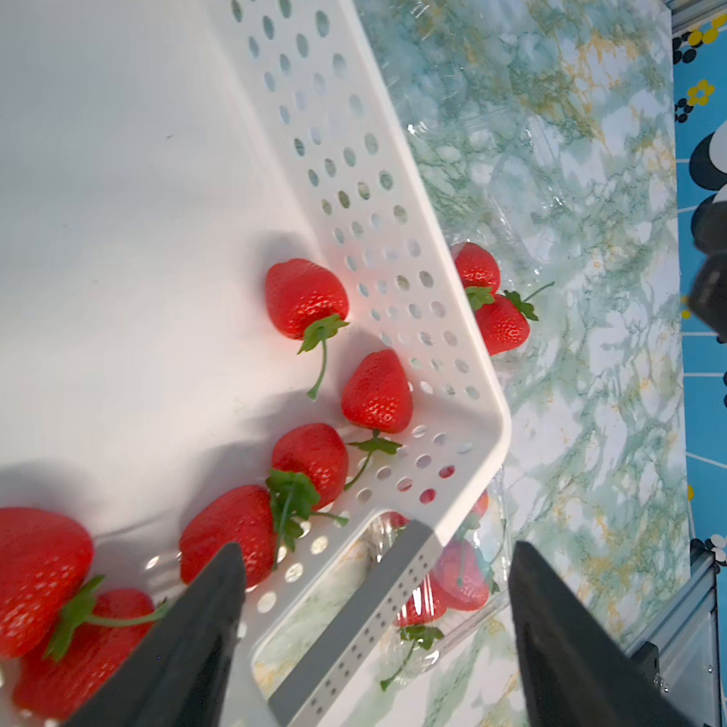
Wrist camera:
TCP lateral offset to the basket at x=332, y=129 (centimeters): left: 1.6
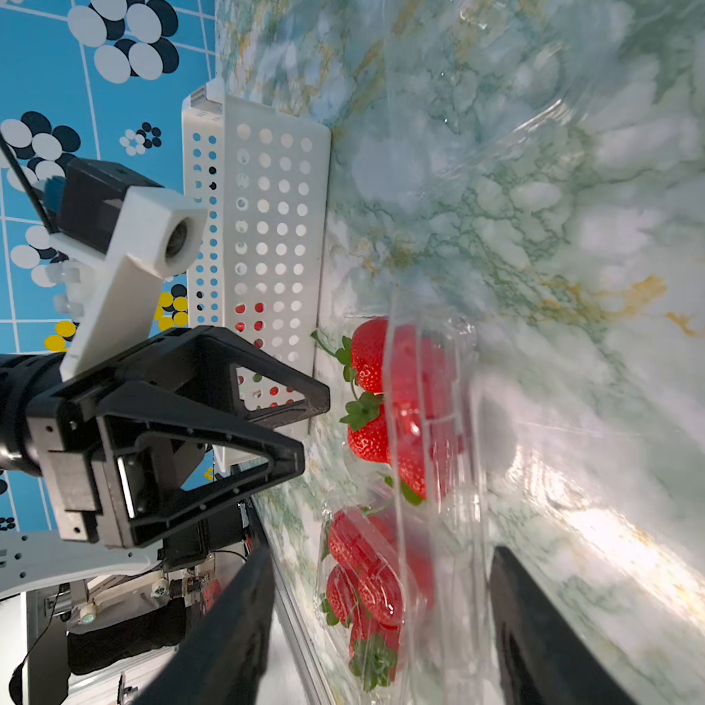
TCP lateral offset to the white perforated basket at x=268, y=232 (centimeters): left: 7.7
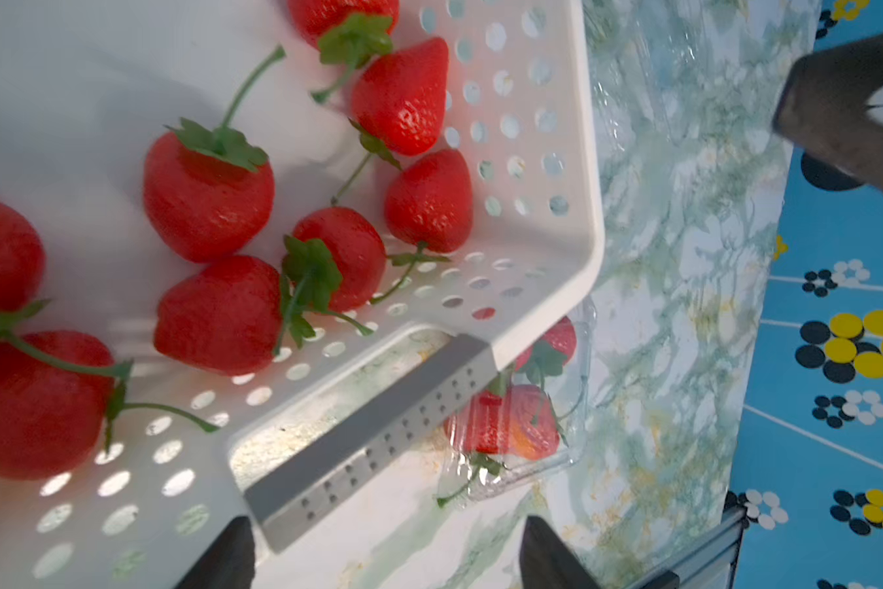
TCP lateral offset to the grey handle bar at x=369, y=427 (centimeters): left: 0.2
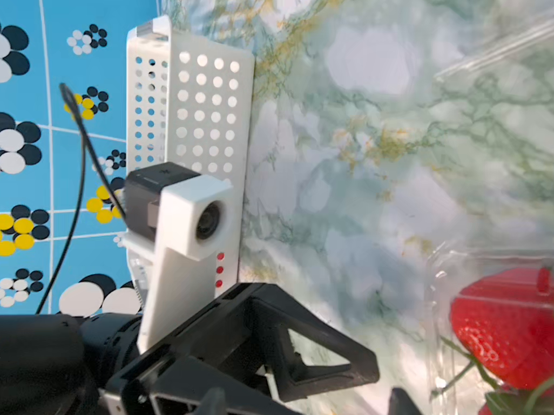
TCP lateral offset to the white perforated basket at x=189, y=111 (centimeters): left: 9.6
